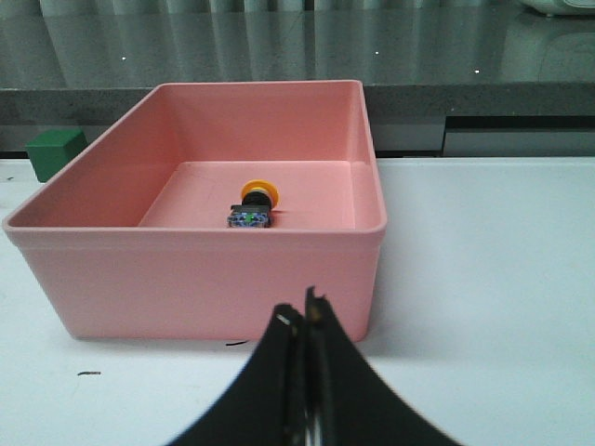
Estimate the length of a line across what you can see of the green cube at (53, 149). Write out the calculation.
Actual size ≈ 6.9 cm
Edge pixels: (32, 165), (81, 130)
Size in the image = √((81 − 32)² + (165 − 130)²) = 60 px
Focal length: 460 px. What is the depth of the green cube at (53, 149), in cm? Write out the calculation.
Distance from the camera = focal length × actual size ÷ size in the image = 460 × 6.9 ÷ 60 = 52.9 cm
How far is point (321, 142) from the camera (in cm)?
55.8
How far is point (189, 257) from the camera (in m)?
0.282
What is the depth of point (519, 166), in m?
0.546
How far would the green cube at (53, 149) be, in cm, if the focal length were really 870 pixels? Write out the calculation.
Distance from the camera = focal length × actual size ÷ size in the image = 870 × 6.9 ÷ 60 = 100.0 cm
